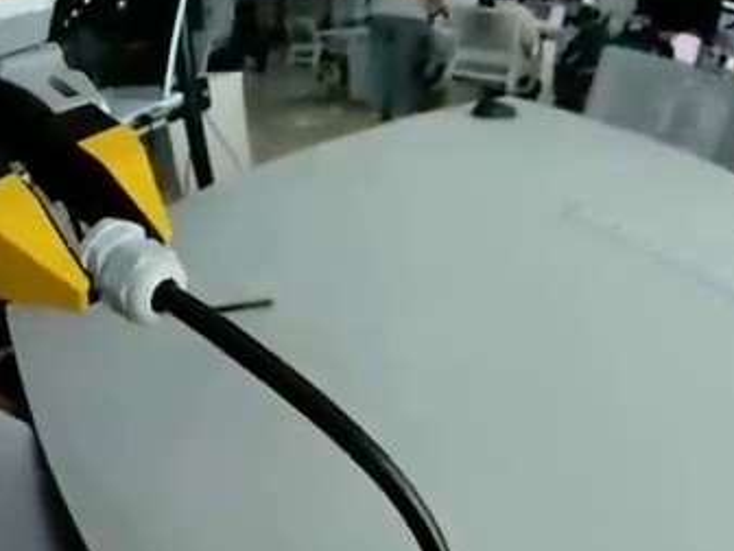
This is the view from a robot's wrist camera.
[request] If you measured from the camera, would the surface at (719, 165) or the surface at (335, 191) be closer? Reply in plain English.
[reply] the surface at (335, 191)
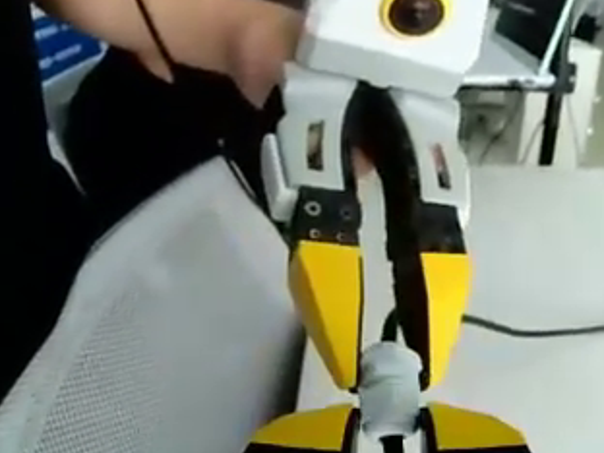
[request] If you measured from the camera, would the surface at (566, 239) or the surface at (448, 76) be closer? Reply in plain English.
[reply] the surface at (448, 76)
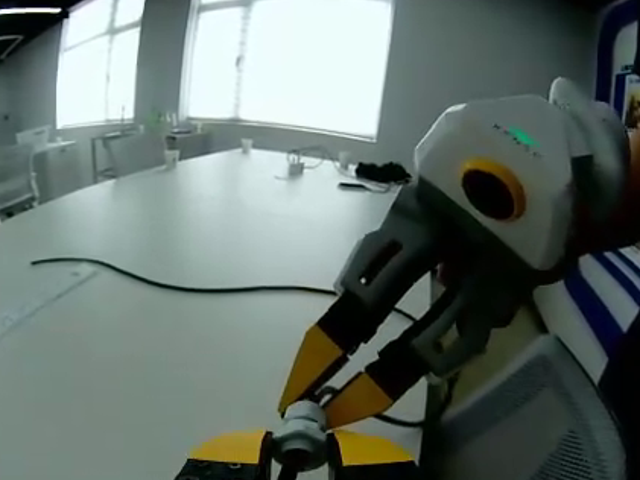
[request] If you measured from the camera, would the surface at (213, 240) or the surface at (73, 93) be closer? Reply in plain English.
[reply] the surface at (213, 240)
